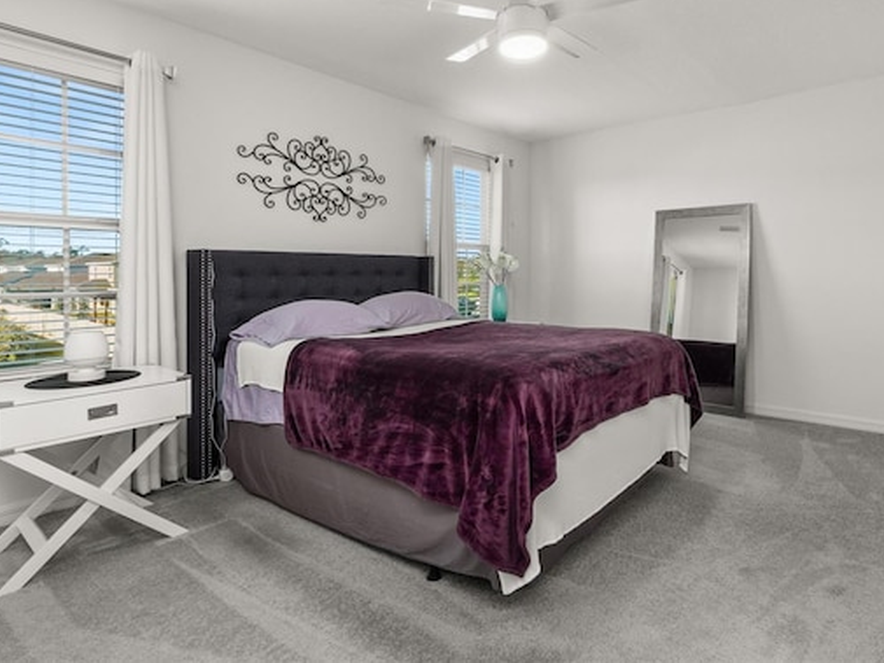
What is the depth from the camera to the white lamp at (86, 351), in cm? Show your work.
Edges: (85, 328), (85, 382)
Physical size across the line of sight ~ 23.7 cm
Size in pixels = 382 - 328 = 54 px
Focal length ~ 550 px
Distance from the camera = focal length * physical size / size in pixels = 550 * 23.7 / 54 = 241.4 cm
